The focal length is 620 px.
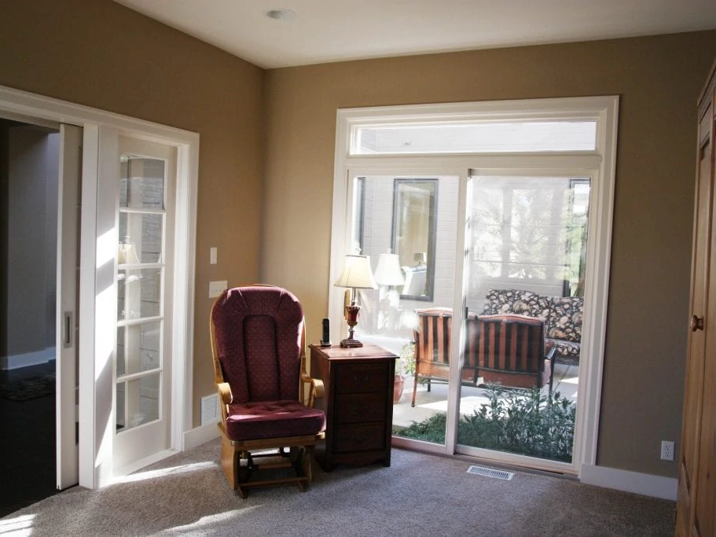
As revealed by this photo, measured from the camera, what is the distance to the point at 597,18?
3.38 meters

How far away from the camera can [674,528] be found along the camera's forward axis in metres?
3.17

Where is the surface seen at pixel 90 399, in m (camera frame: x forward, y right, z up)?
(3.39, -1.49, -0.73)

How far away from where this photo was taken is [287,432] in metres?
3.46

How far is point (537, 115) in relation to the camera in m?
3.90

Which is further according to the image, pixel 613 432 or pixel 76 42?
pixel 613 432

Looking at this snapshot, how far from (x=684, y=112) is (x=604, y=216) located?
2.35 feet

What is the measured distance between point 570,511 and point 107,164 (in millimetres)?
3191

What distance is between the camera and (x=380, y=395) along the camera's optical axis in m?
3.97

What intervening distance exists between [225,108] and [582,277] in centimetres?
264

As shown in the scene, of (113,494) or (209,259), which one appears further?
(209,259)

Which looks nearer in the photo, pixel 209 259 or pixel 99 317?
pixel 99 317

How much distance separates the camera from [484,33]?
3700mm

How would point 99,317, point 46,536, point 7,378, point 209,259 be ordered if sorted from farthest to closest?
point 7,378 > point 209,259 > point 99,317 > point 46,536

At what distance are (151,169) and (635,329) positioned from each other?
3.10 metres

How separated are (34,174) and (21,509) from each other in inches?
162

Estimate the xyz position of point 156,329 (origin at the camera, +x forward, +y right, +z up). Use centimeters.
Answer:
(395, -130, -39)

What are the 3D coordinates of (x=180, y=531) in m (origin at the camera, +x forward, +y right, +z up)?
(2.98, -0.86, -1.28)

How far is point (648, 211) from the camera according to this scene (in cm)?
367

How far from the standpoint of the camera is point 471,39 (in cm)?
383

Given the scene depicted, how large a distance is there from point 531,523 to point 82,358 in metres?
2.59

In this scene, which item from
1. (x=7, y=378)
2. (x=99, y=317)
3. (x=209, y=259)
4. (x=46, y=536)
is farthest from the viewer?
(x=7, y=378)

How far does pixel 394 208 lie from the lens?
437cm
